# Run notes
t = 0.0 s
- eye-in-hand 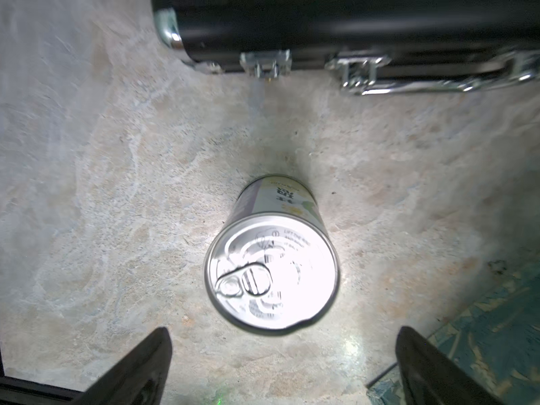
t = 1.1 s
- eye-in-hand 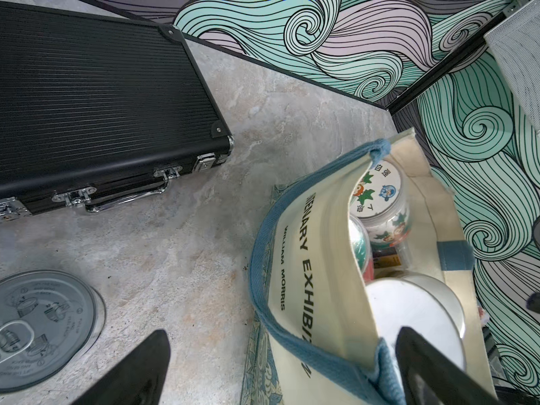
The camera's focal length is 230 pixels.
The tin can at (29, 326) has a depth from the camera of one hundred sixty-nine millimetres.
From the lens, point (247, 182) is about four hundred four millimetres away.
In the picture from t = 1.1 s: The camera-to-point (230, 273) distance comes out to three hundred thirty-one millimetres.
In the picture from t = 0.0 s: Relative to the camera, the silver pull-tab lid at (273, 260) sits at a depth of one hundred twenty-one millimetres.
